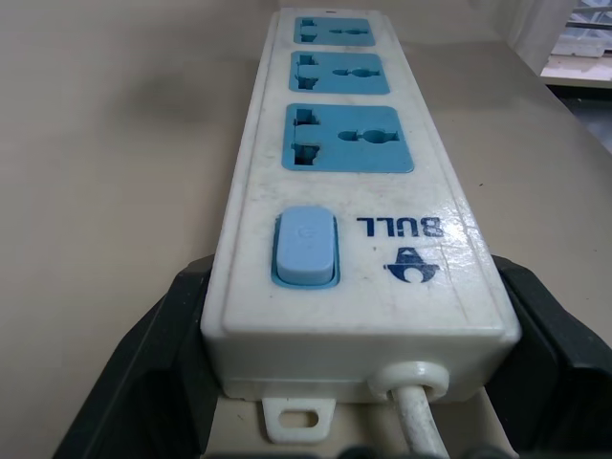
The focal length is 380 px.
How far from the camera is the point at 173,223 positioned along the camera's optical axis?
0.126 metres

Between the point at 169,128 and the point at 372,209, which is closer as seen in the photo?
the point at 372,209

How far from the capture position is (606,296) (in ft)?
0.364

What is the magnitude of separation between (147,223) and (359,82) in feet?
0.286

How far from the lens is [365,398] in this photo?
0.274ft

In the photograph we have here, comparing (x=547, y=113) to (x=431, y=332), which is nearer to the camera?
(x=431, y=332)

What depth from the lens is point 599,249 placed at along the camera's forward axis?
4.89 inches

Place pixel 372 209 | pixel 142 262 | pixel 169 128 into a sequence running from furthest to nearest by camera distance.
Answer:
pixel 169 128 > pixel 142 262 > pixel 372 209

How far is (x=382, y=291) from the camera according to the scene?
0.071 metres

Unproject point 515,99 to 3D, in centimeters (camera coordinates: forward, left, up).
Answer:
(19.5, -11.0, 6.9)

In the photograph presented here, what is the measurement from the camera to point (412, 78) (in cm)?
13.7

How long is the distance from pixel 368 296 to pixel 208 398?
37 mm

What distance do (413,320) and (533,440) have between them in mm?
31

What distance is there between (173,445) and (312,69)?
4.90 inches

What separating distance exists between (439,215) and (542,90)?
0.171 metres

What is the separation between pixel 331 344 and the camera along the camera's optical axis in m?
0.067

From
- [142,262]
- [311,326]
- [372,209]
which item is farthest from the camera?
[142,262]

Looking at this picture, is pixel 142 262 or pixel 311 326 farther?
pixel 142 262

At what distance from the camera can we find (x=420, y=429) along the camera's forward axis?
0.222ft

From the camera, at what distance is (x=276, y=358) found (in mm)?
71

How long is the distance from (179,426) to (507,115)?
0.193 m

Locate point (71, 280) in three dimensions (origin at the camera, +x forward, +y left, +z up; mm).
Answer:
(109, 69, -15)

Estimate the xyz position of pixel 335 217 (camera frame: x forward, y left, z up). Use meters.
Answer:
(0.084, -0.006, 0.003)
